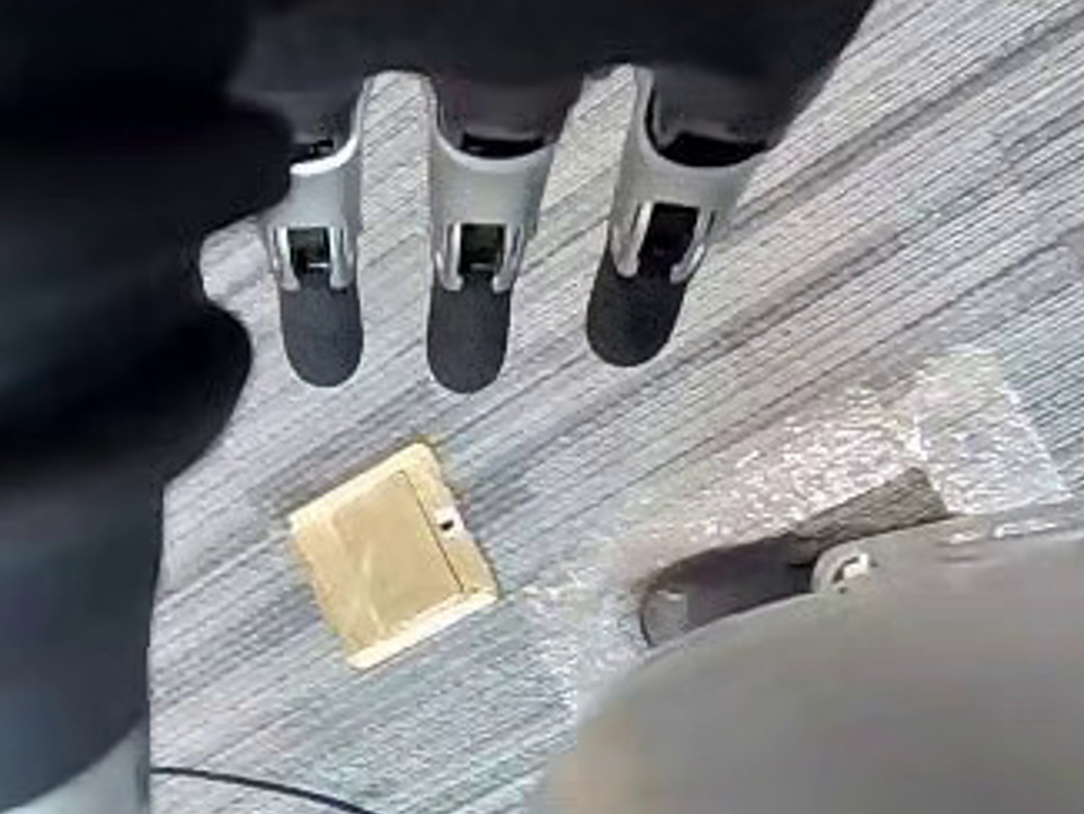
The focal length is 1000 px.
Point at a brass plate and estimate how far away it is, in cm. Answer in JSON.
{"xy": [391, 558], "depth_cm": 63.2}
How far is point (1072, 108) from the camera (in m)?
0.53
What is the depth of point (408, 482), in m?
0.63
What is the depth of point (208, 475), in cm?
65.8
